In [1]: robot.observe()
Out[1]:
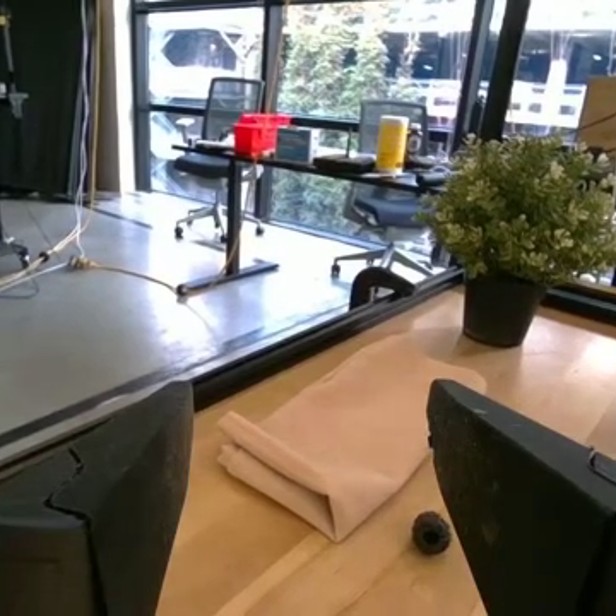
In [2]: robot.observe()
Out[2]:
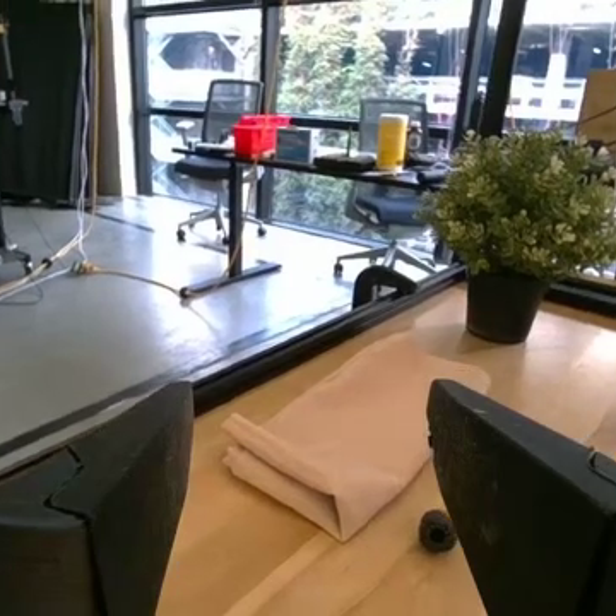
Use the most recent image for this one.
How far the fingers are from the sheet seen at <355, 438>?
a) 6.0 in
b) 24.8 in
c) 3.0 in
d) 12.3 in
d

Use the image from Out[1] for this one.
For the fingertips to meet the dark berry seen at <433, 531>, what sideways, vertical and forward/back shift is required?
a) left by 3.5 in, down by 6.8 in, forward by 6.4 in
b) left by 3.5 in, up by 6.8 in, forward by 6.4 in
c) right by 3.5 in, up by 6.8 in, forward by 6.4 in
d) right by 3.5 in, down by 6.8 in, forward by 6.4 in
d

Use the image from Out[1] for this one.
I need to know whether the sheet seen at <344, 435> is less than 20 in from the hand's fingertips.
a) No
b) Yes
b

